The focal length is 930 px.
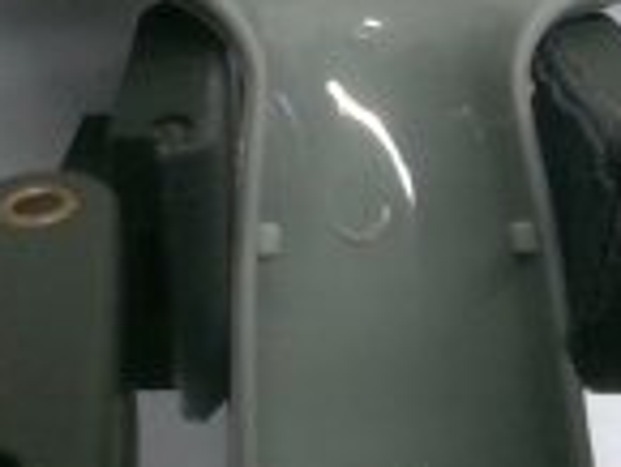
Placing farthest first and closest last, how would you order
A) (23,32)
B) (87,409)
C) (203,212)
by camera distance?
(23,32), (203,212), (87,409)

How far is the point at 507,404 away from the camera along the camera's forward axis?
0.079m

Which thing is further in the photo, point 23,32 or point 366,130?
point 23,32

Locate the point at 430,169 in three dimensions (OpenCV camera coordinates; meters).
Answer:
(0.011, -0.006, 0.088)

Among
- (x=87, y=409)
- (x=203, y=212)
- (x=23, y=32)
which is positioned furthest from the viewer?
(x=23, y=32)

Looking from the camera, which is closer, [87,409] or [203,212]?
[87,409]

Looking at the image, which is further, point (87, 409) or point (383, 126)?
point (383, 126)

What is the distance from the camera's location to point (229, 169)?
0.081 m

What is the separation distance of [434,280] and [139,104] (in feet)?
0.100

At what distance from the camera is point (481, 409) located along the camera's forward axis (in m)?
0.079

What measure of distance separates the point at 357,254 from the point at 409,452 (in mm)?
18

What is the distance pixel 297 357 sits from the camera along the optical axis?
81 mm

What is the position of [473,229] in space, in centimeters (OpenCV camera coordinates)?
(1.5, -0.1, 8.6)

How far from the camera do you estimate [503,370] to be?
0.080 m

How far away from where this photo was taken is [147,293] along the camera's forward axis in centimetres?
8.0

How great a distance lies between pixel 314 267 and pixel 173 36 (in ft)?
0.090

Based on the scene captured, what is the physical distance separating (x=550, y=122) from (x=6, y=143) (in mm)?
77

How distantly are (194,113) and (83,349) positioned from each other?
0.083 ft

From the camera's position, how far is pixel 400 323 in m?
0.083

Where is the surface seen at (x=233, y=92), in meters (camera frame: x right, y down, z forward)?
(-0.007, -0.013, 0.087)

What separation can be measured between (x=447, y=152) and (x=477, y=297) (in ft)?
0.048

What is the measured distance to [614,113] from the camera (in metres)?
0.077

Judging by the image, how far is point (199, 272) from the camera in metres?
0.078
